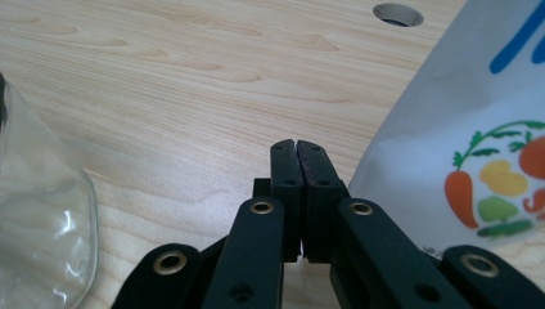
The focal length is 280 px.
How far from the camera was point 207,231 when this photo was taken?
13.2cm

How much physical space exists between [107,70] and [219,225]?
15.2 centimetres

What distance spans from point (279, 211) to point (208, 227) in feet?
0.240

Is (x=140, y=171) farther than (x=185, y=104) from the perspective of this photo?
No

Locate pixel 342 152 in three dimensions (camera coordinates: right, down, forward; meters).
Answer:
(0.041, -0.001, 0.164)

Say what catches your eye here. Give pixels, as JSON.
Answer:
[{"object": "pouch", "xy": [477, 129]}]

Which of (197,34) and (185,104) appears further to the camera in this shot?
(197,34)

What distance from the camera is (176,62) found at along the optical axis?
213 mm

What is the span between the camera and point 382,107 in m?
0.190

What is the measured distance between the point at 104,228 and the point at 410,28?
287 mm

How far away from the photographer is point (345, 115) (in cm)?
18.4

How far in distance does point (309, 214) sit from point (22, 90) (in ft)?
0.711

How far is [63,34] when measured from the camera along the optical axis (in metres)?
0.230

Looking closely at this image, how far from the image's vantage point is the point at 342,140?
170mm

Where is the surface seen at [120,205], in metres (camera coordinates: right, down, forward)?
(-0.075, 0.025, 0.138)

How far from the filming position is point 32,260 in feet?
0.395

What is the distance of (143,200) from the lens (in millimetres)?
141

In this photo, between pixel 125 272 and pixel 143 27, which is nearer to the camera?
pixel 125 272
